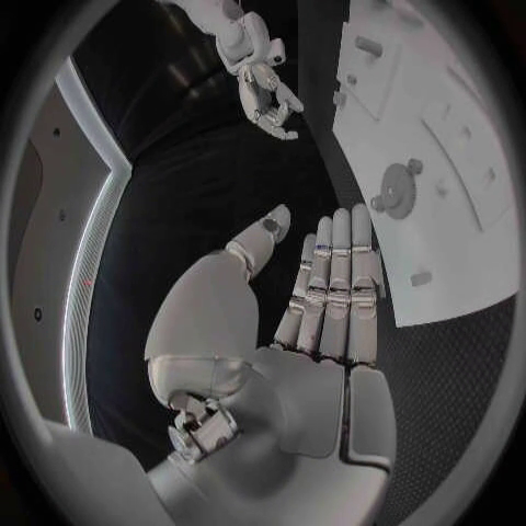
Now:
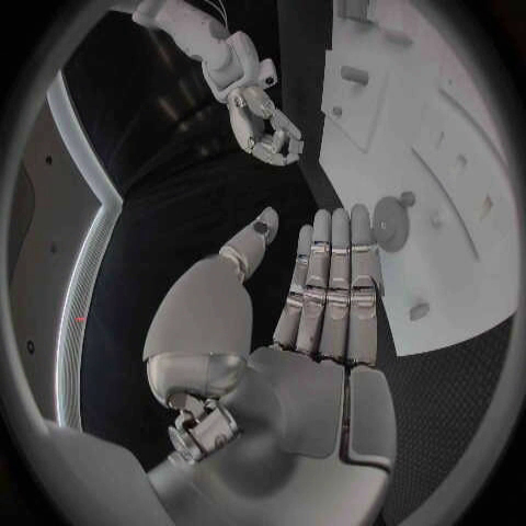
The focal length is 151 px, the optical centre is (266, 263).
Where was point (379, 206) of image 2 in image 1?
[388, 173]
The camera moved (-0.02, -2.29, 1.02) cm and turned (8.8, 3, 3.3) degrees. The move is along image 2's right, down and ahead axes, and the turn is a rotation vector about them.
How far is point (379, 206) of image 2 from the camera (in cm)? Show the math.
Match in image 1: (388, 173)
Lens distortion: too large to triangulate
Estimated depth ~ 16.9 cm
